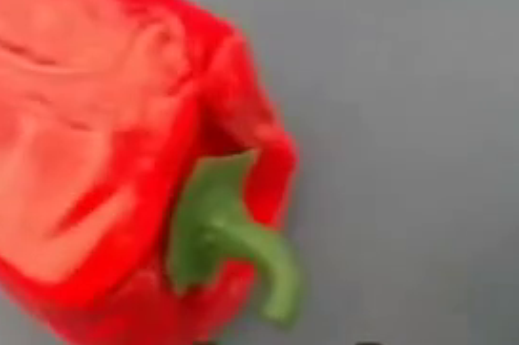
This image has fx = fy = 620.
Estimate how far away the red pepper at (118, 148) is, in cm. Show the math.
Actual span ≈ 5.5 cm
Endpoints: (8, 289), (220, 19)
Span in pixels = √((220 − 8)² + (289 − 19)²) = 343 px
Depth = focal length × actual span ÷ span in pixels = 620 × 5.5 ÷ 343 = 9.9 cm
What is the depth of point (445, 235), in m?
0.143
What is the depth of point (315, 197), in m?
0.151
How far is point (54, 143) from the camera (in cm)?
9.4
